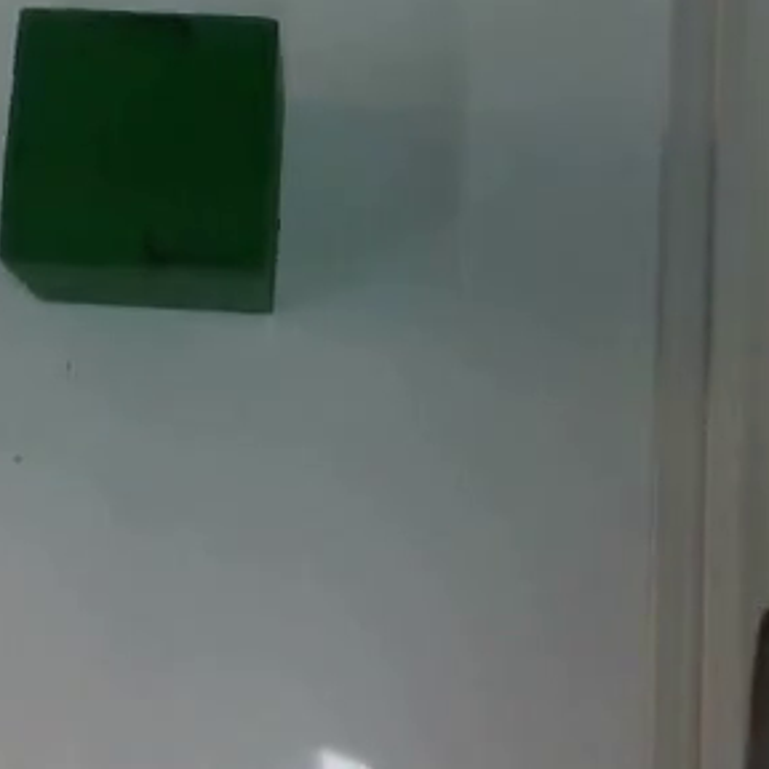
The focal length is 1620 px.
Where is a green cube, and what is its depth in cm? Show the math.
Location: (140, 188)
Edge pixels: (6, 153), (278, 166)
Apparent size = √((278 - 6)² + (166 - 153)²) = 272 px
Actual size ≈ 4.9 cm
Depth = focal length · actual size / apparent size = 1620 · 4.9 / 272 = 29.2 cm
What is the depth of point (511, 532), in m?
0.324
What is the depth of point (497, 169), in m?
0.339
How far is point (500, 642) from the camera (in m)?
0.320
